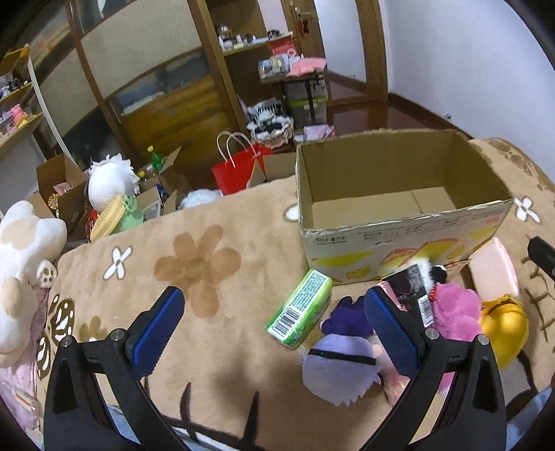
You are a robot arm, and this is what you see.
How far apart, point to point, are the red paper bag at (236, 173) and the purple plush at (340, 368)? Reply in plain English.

The distance is about 72.2 centimeters.

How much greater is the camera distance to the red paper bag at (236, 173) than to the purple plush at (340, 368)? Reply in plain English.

Around 62.3 centimeters, I think.

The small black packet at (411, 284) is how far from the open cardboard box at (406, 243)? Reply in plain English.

The distance is about 4.0 centimeters.

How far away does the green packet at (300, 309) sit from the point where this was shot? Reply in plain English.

About 18.0 centimeters from the camera.

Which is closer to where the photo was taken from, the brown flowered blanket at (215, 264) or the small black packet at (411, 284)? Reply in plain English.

It looks like the small black packet is nearer.

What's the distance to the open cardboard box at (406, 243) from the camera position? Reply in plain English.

16.8 centimeters from the camera.

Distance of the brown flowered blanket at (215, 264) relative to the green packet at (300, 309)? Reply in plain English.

That's roughly 15.8 centimeters.

